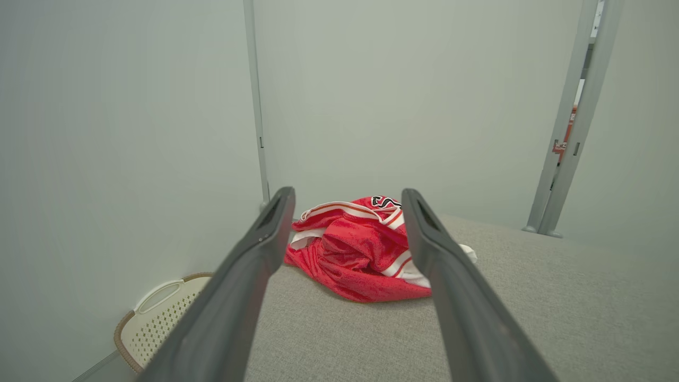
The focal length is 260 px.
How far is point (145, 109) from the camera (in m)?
0.54
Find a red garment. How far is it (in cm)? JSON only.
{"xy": [347, 248], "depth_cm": 32.5}
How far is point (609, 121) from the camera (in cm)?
61.6
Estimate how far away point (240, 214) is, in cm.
82.2
